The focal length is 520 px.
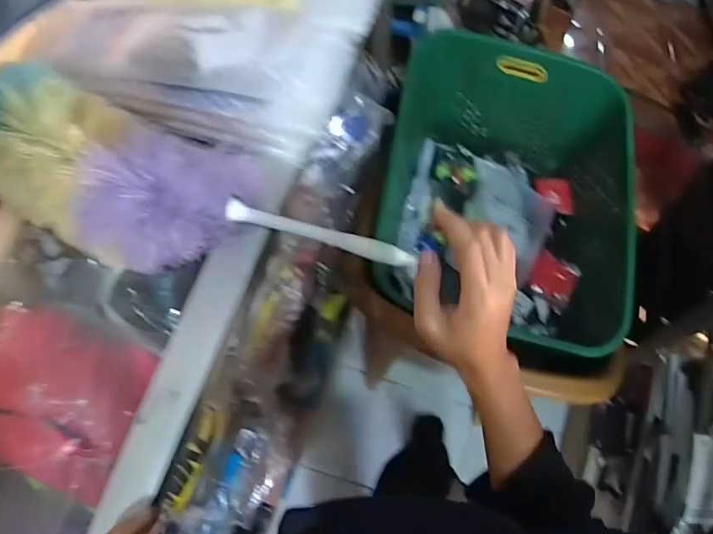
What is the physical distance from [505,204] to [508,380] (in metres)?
0.673

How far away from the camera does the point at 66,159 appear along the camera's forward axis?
0.394 m

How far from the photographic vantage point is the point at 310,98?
19.70 inches

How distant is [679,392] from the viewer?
0.942 metres

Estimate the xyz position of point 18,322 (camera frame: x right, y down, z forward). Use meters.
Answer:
(-0.331, 0.052, 0.430)

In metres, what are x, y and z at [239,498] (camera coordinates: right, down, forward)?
(-0.194, 0.401, 0.816)

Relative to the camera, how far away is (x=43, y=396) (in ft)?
1.378

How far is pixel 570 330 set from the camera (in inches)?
34.89

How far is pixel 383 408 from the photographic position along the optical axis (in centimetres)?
142.5

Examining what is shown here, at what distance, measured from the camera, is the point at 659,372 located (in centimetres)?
105.7

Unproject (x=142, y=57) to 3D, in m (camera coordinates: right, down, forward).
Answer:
(-0.215, -0.224, 0.477)

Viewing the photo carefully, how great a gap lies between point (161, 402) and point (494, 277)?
285 millimetres

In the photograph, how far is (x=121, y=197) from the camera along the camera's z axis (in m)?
0.408

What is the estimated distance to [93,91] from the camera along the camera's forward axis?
46.4 centimetres
